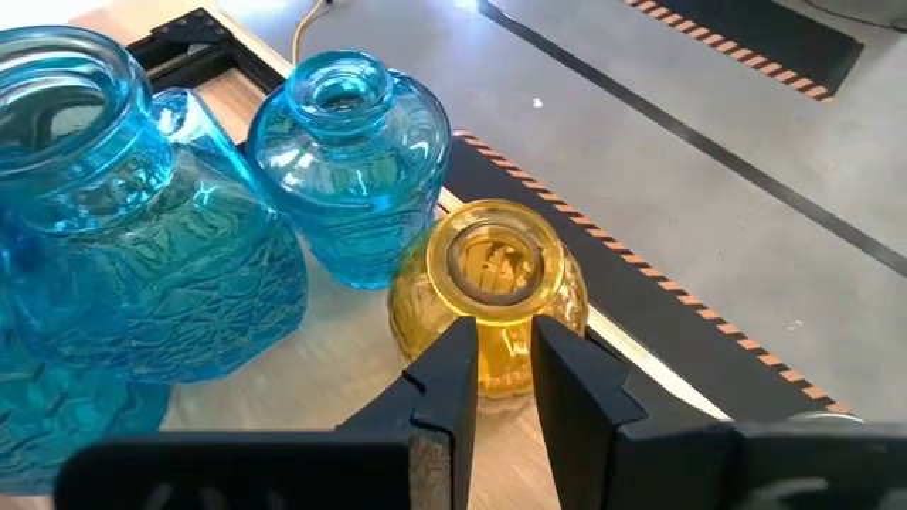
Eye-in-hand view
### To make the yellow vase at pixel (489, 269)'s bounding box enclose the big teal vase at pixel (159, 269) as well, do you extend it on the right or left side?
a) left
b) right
a)

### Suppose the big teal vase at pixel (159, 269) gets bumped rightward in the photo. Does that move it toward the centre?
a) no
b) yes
b)

